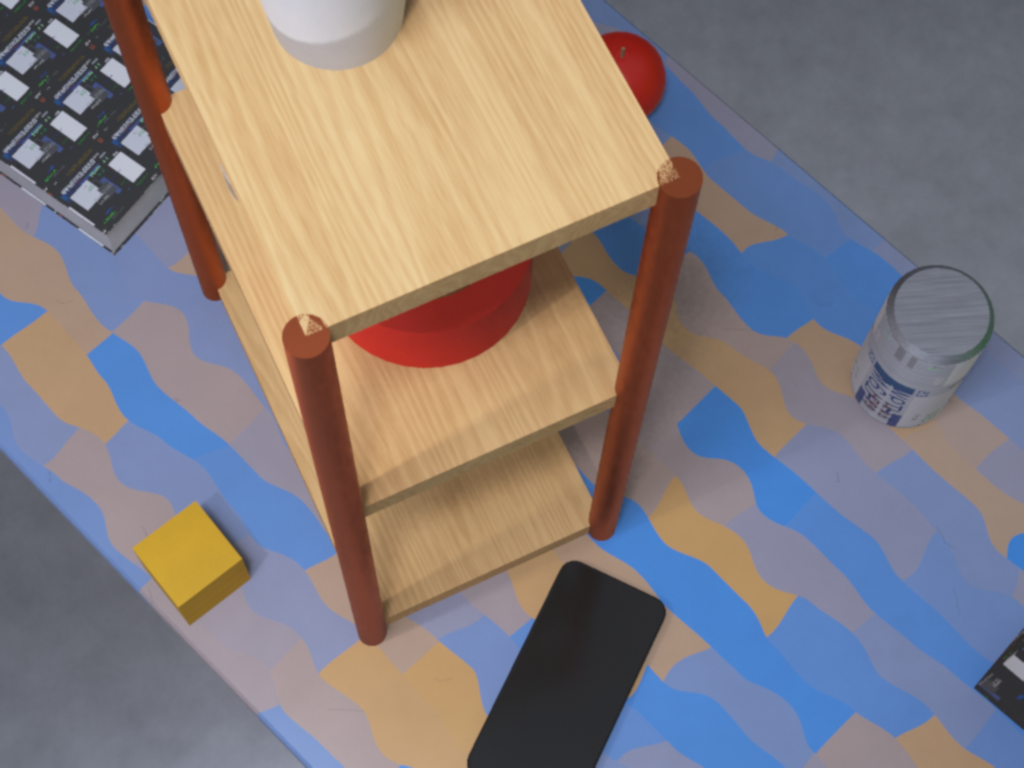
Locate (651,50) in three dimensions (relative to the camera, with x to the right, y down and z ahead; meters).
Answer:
(0.095, -0.227, 1.266)

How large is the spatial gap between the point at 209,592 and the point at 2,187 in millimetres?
337

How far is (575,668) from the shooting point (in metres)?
1.16

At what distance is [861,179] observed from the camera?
231.0 centimetres

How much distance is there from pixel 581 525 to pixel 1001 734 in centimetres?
29.1

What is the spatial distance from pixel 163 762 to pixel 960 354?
121.1 cm

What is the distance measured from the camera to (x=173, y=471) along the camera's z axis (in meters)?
1.21

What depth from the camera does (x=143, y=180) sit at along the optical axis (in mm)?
1245

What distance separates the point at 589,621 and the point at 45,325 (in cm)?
41.3

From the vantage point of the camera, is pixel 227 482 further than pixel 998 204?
No

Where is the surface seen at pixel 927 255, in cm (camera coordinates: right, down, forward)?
(50.8, -15.7, 227.5)

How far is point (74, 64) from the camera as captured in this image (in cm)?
127.5

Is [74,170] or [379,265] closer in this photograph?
[379,265]

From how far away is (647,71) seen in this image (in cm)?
125.7

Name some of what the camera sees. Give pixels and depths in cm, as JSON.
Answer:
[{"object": "can", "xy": [921, 345], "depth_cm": 111.7}]

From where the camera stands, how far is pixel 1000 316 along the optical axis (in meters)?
2.25

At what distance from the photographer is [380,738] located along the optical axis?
3.769 ft

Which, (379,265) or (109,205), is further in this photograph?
(109,205)
